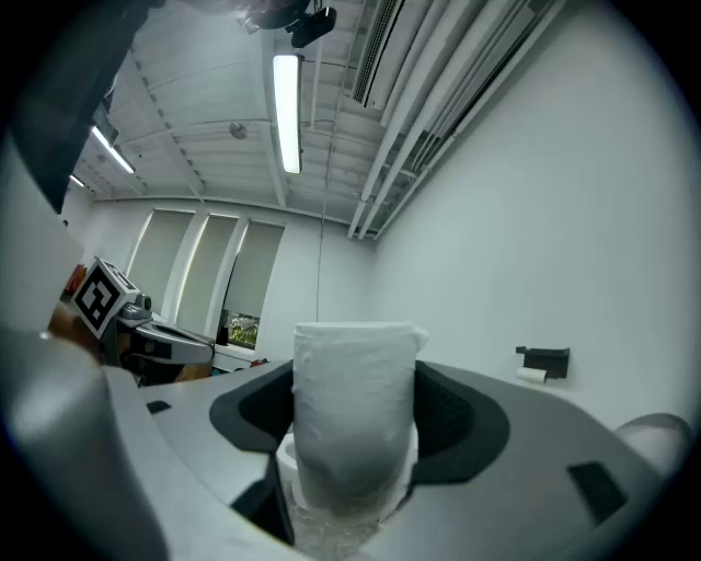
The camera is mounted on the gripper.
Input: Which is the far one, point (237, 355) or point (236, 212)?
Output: point (236, 212)
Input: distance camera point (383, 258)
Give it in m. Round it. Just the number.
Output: 2.4
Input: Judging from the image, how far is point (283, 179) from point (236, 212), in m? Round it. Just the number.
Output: 1.3
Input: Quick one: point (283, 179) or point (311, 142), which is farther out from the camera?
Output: point (283, 179)
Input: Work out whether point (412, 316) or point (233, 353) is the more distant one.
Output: point (233, 353)
